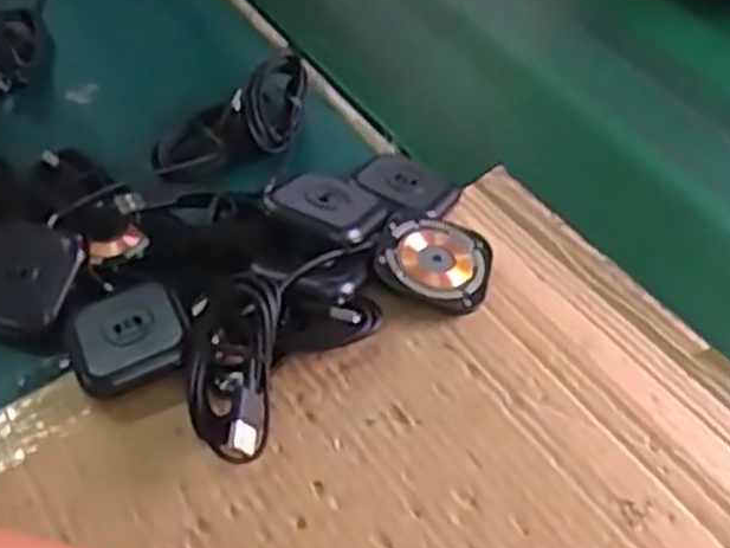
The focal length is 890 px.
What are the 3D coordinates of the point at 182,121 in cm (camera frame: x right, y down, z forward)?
(-11.2, -9.4, 55.7)

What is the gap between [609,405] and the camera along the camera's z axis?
1.380 ft

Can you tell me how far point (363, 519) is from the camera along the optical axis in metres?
0.385

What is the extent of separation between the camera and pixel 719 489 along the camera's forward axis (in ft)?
1.279

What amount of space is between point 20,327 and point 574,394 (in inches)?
10.90

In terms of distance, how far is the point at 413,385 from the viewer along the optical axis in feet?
1.411

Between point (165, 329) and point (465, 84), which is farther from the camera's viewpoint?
point (465, 84)

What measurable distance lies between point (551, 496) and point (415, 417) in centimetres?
7.2

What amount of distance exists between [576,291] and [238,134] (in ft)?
0.740

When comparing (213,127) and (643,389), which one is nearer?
(643,389)

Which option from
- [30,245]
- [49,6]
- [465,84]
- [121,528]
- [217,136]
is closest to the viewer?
[121,528]

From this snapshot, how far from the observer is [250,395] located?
398 mm

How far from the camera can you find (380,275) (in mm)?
458

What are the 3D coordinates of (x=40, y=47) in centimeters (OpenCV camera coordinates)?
(-21.3, -14.9, 60.2)

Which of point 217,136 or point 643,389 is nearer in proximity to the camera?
point 643,389

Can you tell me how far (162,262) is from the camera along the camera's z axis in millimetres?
464

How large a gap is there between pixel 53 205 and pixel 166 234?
7.0cm

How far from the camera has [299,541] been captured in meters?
0.383

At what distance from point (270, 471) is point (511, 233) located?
19.5 centimetres

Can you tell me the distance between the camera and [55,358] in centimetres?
44.7

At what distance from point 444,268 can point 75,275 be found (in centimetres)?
19.0

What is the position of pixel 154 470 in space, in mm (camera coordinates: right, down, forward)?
(-95, 89, 413)

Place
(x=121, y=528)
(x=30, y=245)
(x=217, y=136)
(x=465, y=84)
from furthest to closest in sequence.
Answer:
1. (x=465, y=84)
2. (x=217, y=136)
3. (x=30, y=245)
4. (x=121, y=528)
